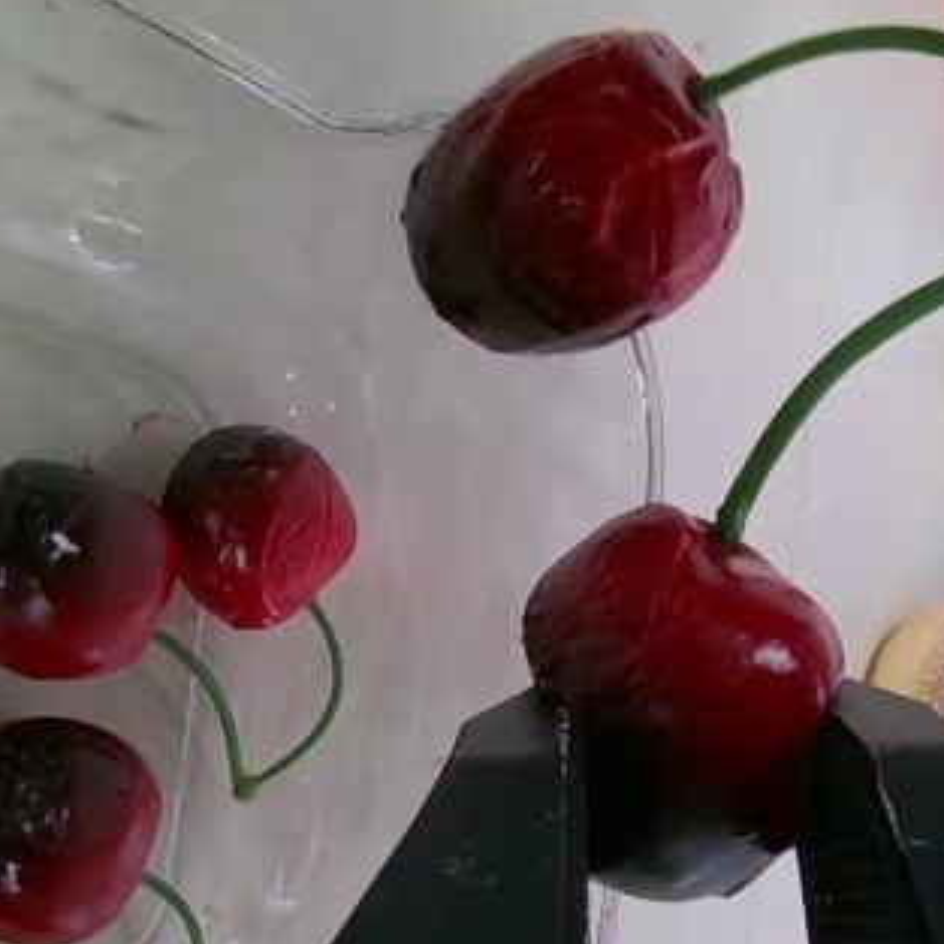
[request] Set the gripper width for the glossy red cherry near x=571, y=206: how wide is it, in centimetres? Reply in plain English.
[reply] The real width of the glossy red cherry near x=571, y=206 is roughly 2.9 cm.
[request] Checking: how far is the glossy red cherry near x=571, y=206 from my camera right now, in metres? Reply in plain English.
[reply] Relative to the camera, the glossy red cherry near x=571, y=206 sits at a depth of 0.093 m.
